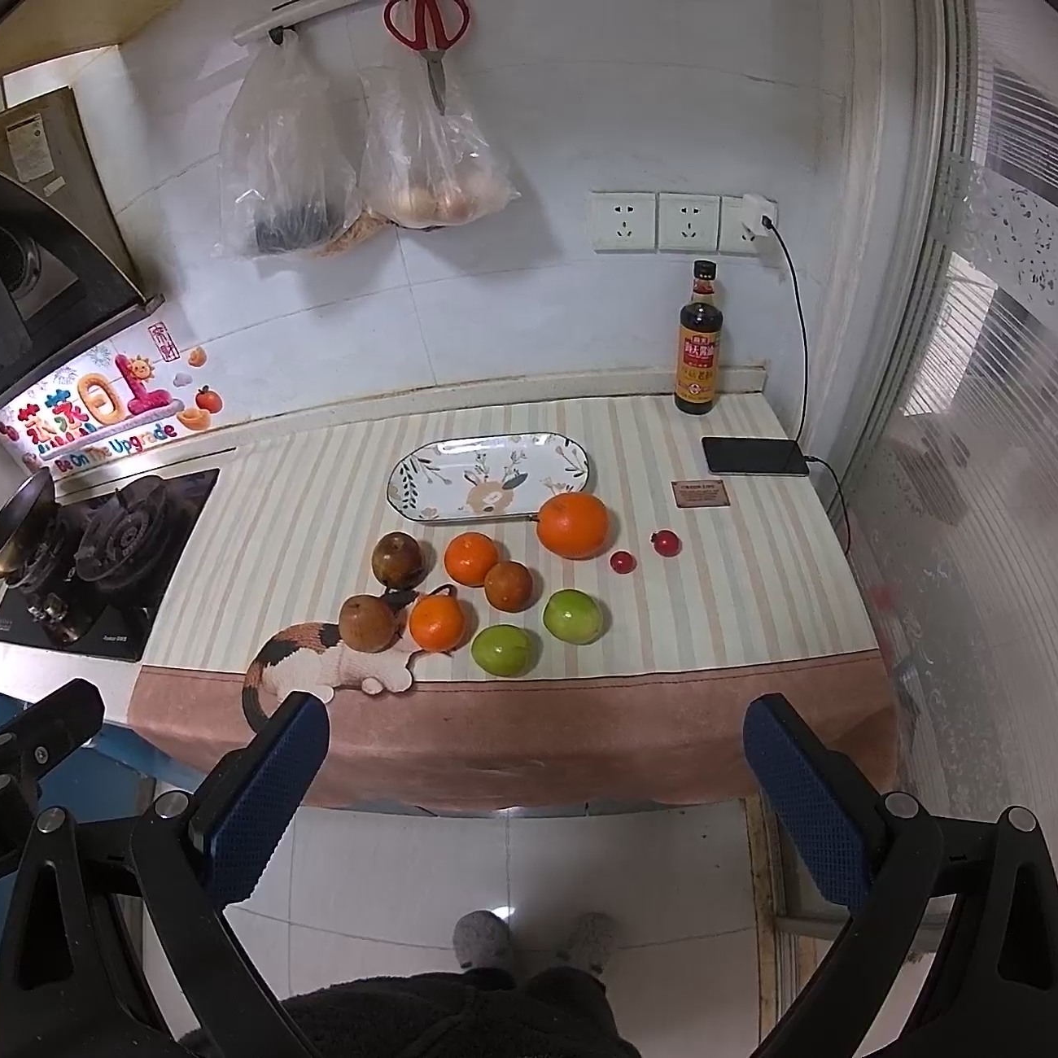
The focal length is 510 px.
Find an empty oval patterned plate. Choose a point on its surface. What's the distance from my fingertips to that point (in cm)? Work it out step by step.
Where the fingertips would meet: at (538, 691), depth ≈ 12.9 cm
Empty oval patterned plate: at (488, 477), depth ≈ 70.0 cm
Ahead = object depth − fingertip depth = 70.0 − 12.9 = 57.1 cm
Right of the fingertips ≈ -6.5 cm
Down from the fingertips ≈ -14.1 cm
Straight-line distance = √(ahead² + right² + down²) = √(57.1² + (-6.5)² + (-14.1)²) = 59.2 cm
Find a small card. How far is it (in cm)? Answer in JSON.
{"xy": [701, 493], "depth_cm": 65.0}
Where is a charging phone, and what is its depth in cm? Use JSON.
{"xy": [754, 456], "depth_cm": 67.6}
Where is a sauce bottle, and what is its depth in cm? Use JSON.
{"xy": [698, 351], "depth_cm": 65.9}
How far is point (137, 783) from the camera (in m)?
1.080
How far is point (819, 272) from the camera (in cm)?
59.2
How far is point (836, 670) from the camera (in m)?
0.478
